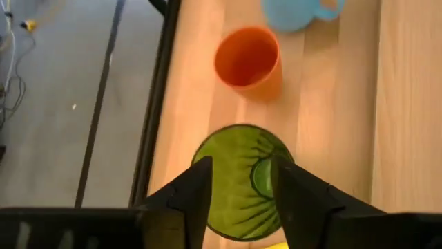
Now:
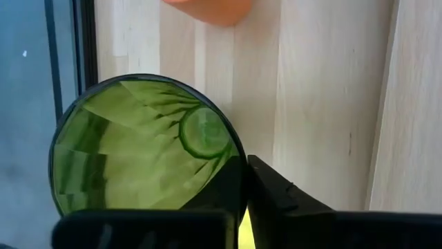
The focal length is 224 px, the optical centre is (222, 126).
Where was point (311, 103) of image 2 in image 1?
[322, 163]
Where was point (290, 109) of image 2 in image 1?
[306, 166]
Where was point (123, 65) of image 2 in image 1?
[180, 122]
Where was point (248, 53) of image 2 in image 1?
[276, 123]
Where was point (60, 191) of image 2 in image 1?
moved
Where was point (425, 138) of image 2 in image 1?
[406, 194]
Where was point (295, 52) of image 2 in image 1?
[310, 126]
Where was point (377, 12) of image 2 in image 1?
[367, 105]
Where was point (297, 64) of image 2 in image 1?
[311, 134]
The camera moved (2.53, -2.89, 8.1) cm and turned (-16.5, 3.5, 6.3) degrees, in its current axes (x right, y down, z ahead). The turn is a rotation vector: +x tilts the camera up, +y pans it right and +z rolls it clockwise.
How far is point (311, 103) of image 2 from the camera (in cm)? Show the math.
In image 1: (322, 163)
Lens distortion: small
Without the rotation = (322, 163) rotated by (16.5, -3.5, -6.3) degrees = (306, 88)
Parallax in y = 88 - 103 = -15 px
Pixels from centre = 88 - 126 = -38 px
Depth = (focal length · move down - pixels from centre · move ahead) / parallax = (224 · (-2.89) - (-38) · 8.1) / (-15) = (-647.36 - (-307.8)) / (-15) = -339.56 / (-15) = 22.6 cm
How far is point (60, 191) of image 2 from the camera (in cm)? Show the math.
In image 1: it moved, so can't triangulate
Estimated depth ≈ 11.5 cm
